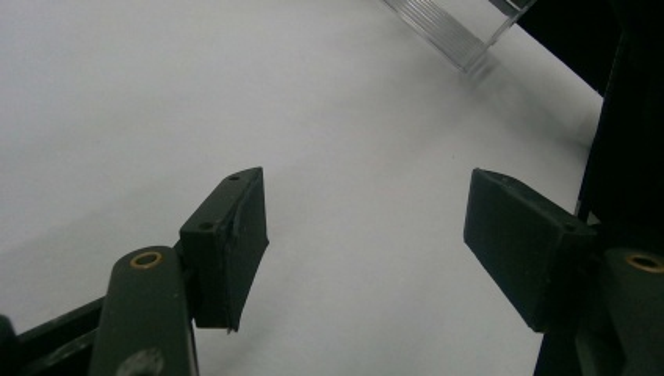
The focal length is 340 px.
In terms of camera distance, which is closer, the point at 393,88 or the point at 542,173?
the point at 393,88

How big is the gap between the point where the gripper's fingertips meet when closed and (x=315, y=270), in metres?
0.076

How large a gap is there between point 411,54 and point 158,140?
0.249m

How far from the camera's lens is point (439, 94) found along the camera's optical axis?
0.310 m

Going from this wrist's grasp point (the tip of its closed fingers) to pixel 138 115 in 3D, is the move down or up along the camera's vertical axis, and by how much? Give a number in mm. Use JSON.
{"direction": "up", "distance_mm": 40}

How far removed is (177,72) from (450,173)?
19.9cm

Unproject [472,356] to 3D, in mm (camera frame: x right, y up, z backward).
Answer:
(77, -92, -185)

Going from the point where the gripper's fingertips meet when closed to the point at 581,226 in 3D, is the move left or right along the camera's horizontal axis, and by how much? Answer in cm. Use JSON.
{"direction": "right", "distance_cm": 4.4}

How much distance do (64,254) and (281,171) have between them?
10.5 cm

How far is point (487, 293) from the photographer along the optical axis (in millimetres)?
213

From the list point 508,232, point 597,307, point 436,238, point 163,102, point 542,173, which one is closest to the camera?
point 597,307

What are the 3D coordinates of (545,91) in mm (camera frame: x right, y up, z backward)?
(262, 118, -414)

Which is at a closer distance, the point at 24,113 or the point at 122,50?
the point at 24,113

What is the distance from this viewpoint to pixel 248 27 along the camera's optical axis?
0.816ft

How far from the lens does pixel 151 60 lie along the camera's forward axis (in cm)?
19.8

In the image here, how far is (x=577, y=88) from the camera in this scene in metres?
0.462

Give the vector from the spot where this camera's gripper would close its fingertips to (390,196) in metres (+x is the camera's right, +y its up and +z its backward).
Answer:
(0.028, -0.003, -0.109)

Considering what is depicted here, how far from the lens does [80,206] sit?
144mm

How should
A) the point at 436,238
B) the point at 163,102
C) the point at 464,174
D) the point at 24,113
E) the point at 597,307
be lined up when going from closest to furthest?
1. the point at 597,307
2. the point at 24,113
3. the point at 163,102
4. the point at 436,238
5. the point at 464,174

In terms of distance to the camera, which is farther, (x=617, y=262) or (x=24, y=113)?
(x=24, y=113)

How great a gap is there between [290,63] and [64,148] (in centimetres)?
14.9

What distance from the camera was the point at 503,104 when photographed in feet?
1.156

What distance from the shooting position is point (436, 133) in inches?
10.91

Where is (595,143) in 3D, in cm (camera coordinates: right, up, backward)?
(30.4, 5.2, -38.9)

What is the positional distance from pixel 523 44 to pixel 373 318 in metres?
0.462

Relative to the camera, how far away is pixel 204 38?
0.738ft

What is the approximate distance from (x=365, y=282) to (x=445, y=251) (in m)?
0.065
